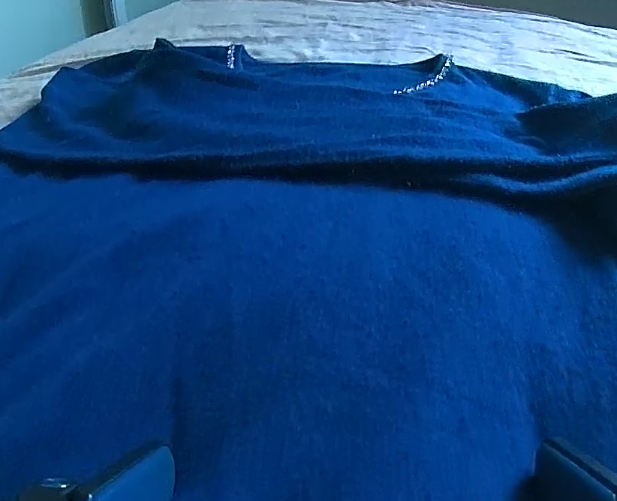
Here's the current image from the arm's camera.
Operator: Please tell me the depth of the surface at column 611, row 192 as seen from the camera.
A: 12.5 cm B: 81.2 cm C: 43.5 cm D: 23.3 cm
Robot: D
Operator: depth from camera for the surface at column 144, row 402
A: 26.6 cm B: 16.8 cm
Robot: B
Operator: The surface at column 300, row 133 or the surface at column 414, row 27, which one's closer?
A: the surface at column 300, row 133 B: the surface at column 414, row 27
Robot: A
